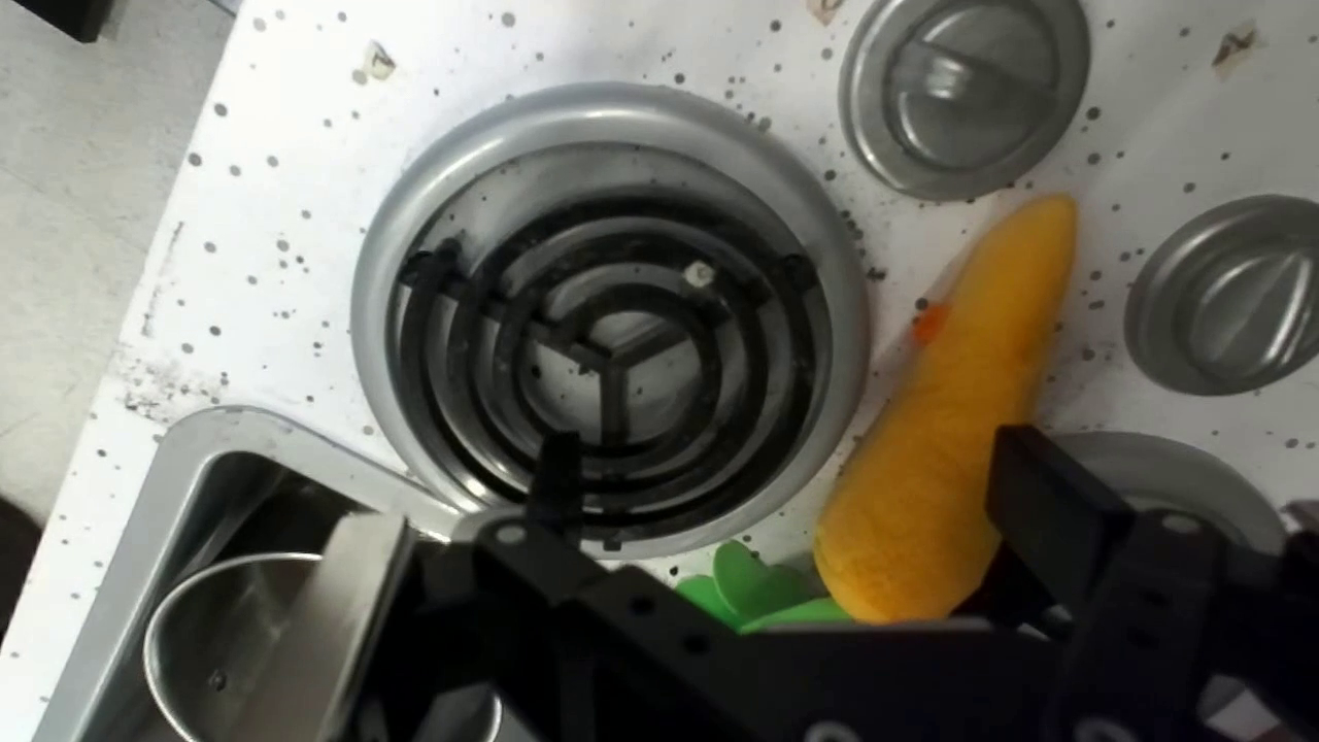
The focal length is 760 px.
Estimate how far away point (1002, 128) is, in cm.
17.5
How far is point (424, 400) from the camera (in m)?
0.203
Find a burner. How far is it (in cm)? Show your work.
Pixel: (611, 284)
Opposite edges: (369, 231), (859, 398)
Span in pixels = sqrt((859 - 369)**2 + (398 - 231)**2) = 518 px
Physical span ~ 13.4 cm
Distance = focal length * physical span / span in pixels = 760 * 13.4 / 518 = 19.7 cm
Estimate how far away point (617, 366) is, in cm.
20.2
